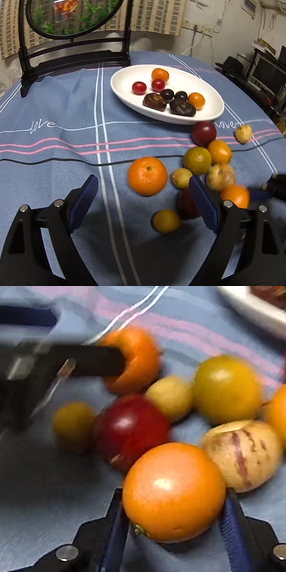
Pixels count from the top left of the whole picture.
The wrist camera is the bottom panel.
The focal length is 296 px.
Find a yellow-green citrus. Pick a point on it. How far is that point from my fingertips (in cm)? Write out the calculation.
Where the fingertips would meet: at (179, 503), depth ≈ 12.9 cm
Yellow-green citrus: at (227, 390), depth ≈ 14.7 cm
Forward = object depth - fingertip depth = 14.7 - 12.9 = 1.8 cm
Right of the fingertips ≈ 2.4 cm
Down from the fingertips ≈ -5.3 cm
Distance = √(forward² + right² + down²) = √(1.8² + 2.4² + (-5.3)²) = 6.1 cm
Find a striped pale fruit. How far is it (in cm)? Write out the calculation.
Position in the image: (244, 454)
Edge pixels: (227, 423), (266, 481)
Apparent size = √((266 - 227)² + (481 - 423)²) = 70 px
True size ≈ 3.1 cm
Distance from the camera = focal length · true size / apparent size = 296 · 3.1 / 70 = 13.1 cm
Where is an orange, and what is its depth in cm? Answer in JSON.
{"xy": [174, 493], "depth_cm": 10.0}
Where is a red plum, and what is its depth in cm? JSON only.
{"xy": [130, 430], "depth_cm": 13.1}
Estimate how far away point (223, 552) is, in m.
0.12
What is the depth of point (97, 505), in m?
0.14
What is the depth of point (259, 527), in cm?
9.0
